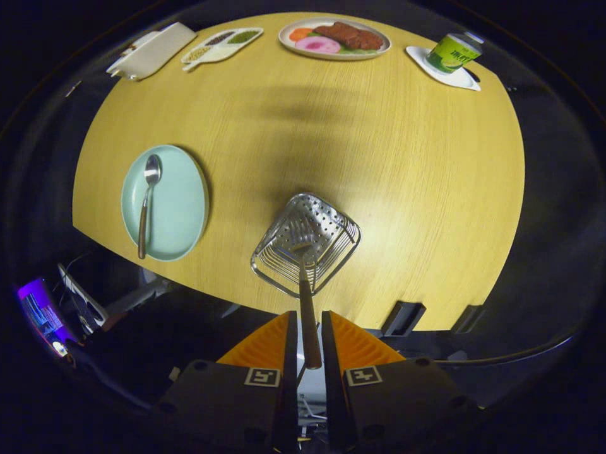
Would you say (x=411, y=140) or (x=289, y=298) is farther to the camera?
(x=289, y=298)

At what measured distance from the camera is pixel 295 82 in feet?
0.793

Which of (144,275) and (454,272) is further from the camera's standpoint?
(144,275)

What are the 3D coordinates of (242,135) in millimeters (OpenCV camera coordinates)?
(-90, -157, 270)

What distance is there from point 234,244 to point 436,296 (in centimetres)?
34.5

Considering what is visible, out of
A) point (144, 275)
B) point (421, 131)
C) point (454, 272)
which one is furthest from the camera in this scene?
point (144, 275)

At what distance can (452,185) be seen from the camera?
0.781ft

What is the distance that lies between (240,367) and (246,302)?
28.2cm

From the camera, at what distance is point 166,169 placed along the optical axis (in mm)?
286

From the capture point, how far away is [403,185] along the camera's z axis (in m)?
0.252

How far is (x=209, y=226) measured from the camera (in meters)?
0.306

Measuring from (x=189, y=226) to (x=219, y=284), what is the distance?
12.3 centimetres

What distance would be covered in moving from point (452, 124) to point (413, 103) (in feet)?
0.236

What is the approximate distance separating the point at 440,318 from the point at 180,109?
65.2 centimetres

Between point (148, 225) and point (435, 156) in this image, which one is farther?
point (148, 225)

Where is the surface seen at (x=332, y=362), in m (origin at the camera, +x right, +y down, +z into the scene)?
(0.013, 0.073, 0.077)

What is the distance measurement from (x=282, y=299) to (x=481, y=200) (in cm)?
37.3

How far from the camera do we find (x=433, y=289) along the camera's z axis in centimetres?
27.3

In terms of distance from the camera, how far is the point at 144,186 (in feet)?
0.961

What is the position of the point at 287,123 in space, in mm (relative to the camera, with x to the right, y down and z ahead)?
(-23, -169, 258)

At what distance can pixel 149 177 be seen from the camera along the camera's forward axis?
283mm

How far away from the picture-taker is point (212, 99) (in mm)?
263

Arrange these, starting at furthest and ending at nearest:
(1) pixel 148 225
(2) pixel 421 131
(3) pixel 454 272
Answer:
(1) pixel 148 225, (3) pixel 454 272, (2) pixel 421 131
